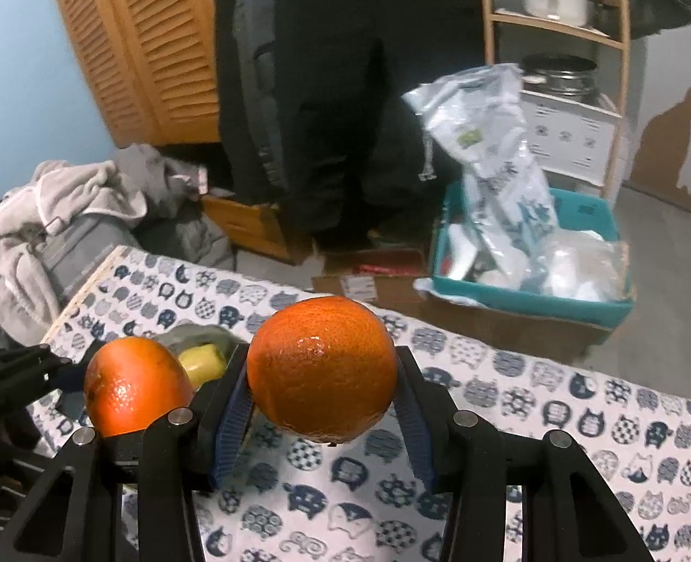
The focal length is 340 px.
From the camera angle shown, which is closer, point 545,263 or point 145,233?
point 545,263

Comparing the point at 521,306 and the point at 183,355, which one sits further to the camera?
the point at 521,306

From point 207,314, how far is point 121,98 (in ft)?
2.899

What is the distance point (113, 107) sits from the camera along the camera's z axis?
85.1cm

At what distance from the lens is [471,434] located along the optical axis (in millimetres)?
71

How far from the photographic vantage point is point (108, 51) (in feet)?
2.115

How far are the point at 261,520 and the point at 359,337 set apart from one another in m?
0.291

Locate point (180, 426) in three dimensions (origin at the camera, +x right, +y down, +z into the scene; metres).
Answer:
(-0.040, 0.036, 0.070)

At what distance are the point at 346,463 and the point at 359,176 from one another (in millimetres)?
520

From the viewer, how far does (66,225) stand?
0.506m

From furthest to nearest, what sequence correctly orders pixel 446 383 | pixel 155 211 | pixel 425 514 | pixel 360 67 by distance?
pixel 155 211 → pixel 360 67 → pixel 446 383 → pixel 425 514

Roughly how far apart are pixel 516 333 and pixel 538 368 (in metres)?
0.179

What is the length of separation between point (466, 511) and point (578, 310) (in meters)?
0.501

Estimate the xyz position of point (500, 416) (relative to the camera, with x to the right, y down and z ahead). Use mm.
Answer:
(175, 151, 325)

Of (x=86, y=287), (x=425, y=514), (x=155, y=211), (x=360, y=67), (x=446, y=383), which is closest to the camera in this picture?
(x=425, y=514)

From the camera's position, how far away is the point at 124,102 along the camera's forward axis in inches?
31.62

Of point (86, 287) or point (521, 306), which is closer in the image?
point (521, 306)

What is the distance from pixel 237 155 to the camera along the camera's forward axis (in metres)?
0.661

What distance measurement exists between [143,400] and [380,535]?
0.886 feet

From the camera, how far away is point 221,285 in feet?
1.649

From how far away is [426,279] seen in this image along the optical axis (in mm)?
539

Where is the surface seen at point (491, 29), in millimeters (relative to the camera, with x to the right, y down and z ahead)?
(292, -472, 462)

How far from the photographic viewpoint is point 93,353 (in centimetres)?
45.7
